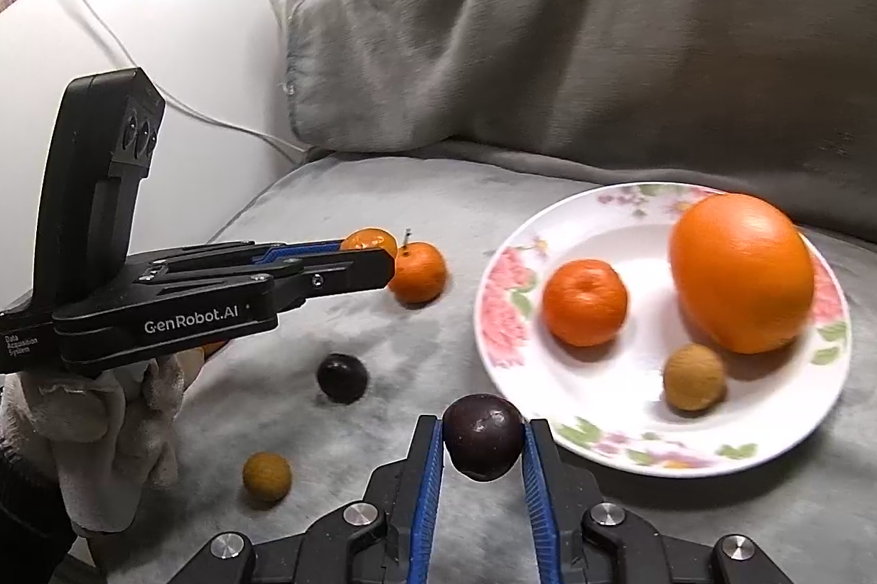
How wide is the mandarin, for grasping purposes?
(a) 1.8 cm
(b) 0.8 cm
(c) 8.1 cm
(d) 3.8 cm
d

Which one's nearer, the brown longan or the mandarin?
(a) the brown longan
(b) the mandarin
a

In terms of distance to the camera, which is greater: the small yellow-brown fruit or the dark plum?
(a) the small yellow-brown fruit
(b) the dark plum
a

